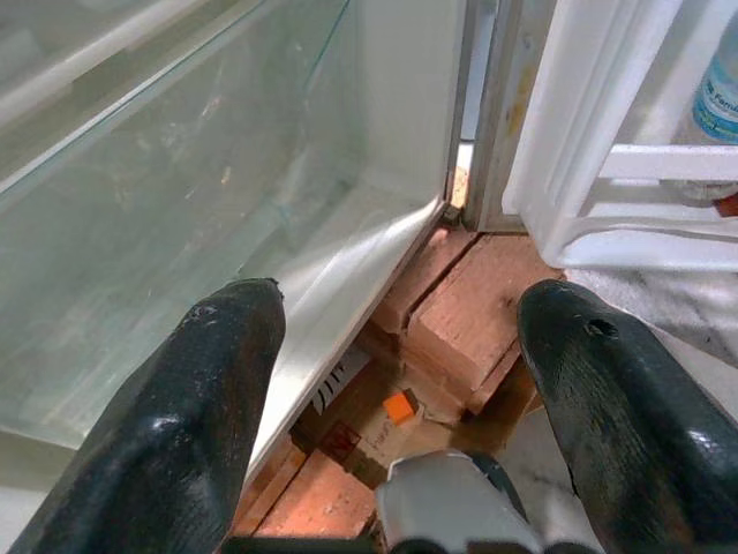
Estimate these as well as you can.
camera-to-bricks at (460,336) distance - 0.442 m
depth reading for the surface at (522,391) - 0.564 m
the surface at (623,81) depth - 0.253 m
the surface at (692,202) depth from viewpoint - 0.346 m
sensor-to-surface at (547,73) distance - 0.320 m
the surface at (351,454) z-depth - 0.565 m
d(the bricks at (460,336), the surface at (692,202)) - 0.212 m
